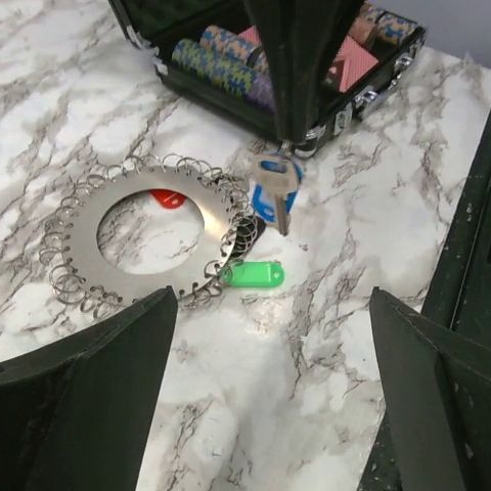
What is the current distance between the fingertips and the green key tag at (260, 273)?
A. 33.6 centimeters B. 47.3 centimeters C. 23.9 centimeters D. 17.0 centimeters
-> D.
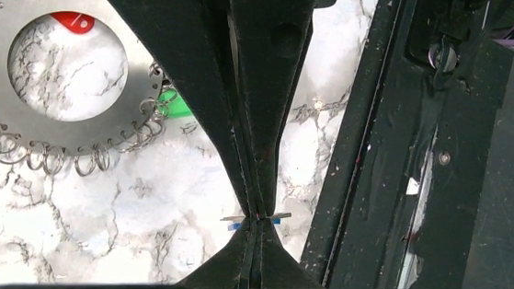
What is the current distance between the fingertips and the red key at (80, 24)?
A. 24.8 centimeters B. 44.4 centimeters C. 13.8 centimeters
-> A.
